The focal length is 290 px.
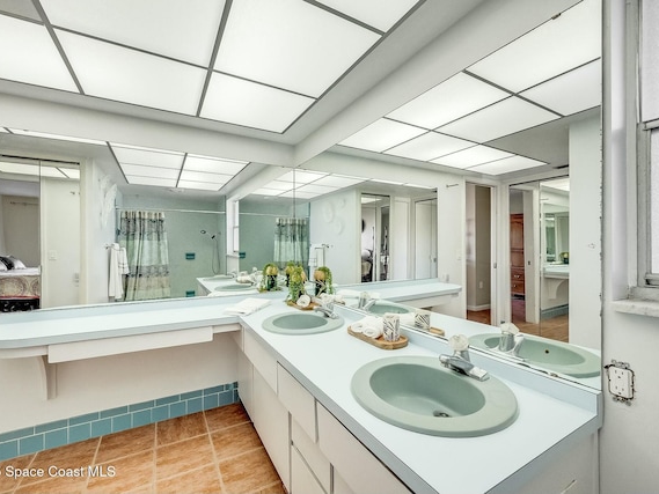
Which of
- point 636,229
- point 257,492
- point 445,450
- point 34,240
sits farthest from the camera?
point 34,240

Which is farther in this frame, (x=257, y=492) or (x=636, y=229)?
(x=257, y=492)

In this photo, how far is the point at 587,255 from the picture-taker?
930mm

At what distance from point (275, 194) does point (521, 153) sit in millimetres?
2087

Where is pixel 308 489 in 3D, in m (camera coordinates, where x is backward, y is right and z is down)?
(-1.23, -0.09, 1.04)

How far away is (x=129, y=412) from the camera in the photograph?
218 centimetres

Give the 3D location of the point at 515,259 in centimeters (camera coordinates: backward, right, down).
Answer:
(-119, 78, 5)

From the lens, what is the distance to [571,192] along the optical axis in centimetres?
97

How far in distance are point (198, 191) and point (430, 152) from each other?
6.51ft

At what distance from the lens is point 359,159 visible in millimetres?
2229

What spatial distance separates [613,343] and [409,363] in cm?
63

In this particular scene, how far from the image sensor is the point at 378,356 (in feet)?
4.12

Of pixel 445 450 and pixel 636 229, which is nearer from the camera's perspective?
pixel 445 450

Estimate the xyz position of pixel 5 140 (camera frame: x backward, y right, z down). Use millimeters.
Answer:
(-1800, -2042, -671)

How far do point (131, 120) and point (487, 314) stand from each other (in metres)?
2.62

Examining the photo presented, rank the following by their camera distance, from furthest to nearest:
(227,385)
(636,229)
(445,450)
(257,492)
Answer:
1. (227,385)
2. (257,492)
3. (636,229)
4. (445,450)

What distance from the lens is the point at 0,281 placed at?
179cm

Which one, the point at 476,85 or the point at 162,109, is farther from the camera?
the point at 162,109

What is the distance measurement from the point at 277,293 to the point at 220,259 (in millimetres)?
604

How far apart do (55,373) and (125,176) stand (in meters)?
1.50

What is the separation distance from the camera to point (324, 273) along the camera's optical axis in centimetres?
234

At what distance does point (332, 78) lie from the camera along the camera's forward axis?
162 centimetres

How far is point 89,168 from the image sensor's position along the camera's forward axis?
6.87ft
